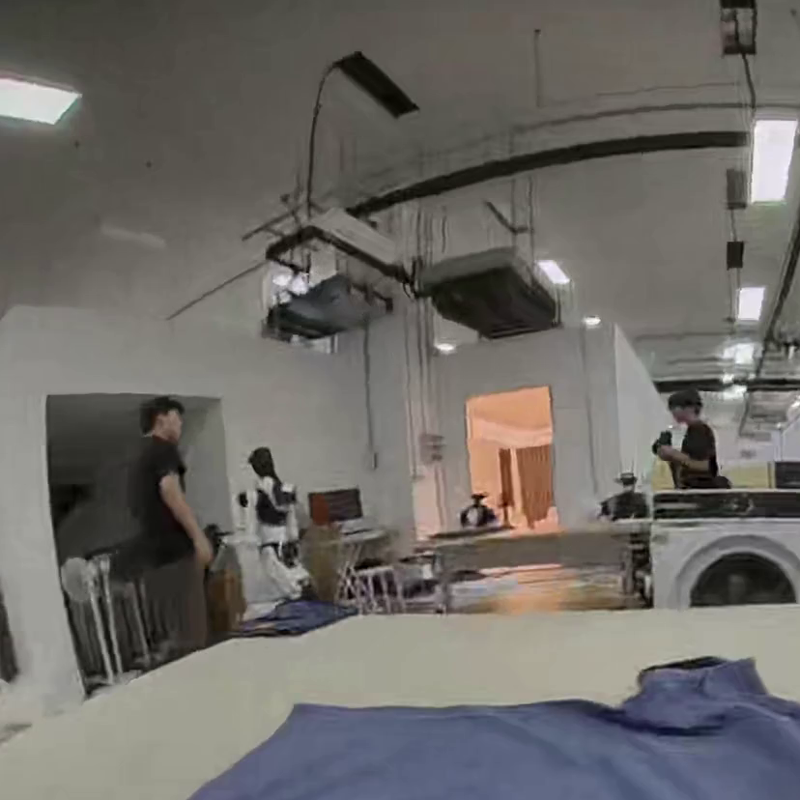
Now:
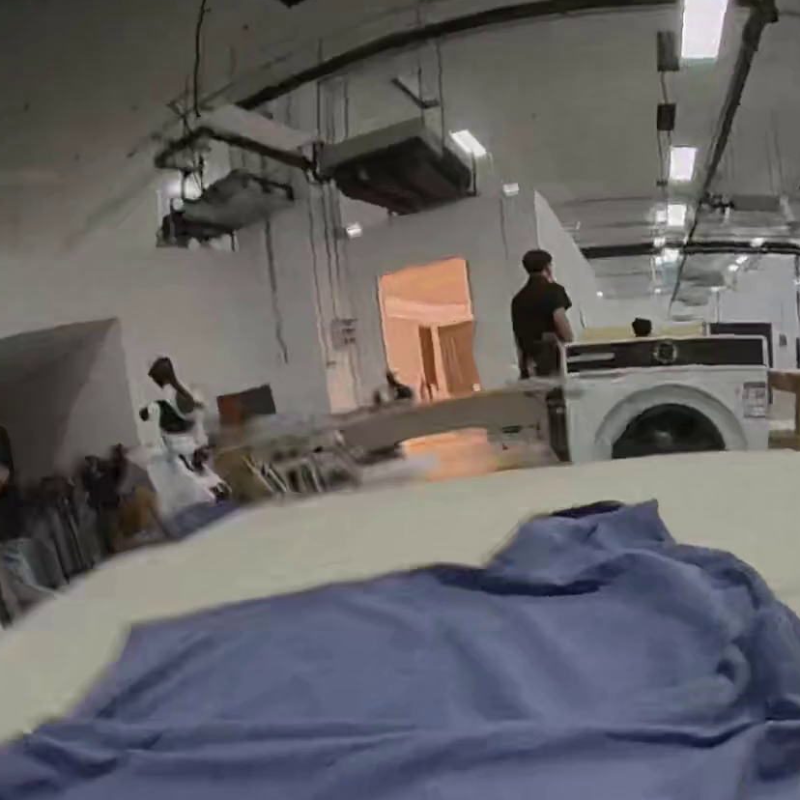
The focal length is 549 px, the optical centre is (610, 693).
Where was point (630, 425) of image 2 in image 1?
[708, 570]
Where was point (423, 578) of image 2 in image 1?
[563, 709]
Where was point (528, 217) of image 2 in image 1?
[607, 350]
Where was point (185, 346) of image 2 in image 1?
[283, 439]
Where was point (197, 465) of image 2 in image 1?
[288, 557]
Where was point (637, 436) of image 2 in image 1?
[713, 579]
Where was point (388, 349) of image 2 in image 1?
[473, 468]
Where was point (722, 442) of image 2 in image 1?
[791, 588]
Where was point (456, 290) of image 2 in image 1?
[538, 416]
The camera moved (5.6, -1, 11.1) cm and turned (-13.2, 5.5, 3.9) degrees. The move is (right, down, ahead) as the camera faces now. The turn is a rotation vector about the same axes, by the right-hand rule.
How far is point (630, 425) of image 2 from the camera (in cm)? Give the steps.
Same point in image 1: (708, 570)
Lens distortion: too large to triangulate
Estimated depth ≈ 147.8 cm
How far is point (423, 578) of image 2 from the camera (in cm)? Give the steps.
Same point in image 1: (563, 709)
Lens distortion: too large to triangulate
Estimated depth ≈ 46.9 cm
